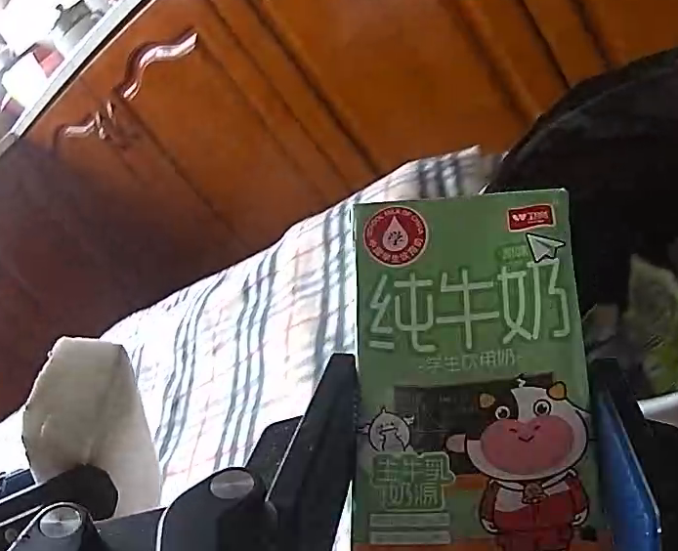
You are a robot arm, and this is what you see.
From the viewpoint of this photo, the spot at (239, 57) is 92.2 centimeters away.
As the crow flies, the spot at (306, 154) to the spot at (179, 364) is 65.7 centimeters.
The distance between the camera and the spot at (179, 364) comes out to 43.8 centimeters.
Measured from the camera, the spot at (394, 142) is 93.6 centimeters away.
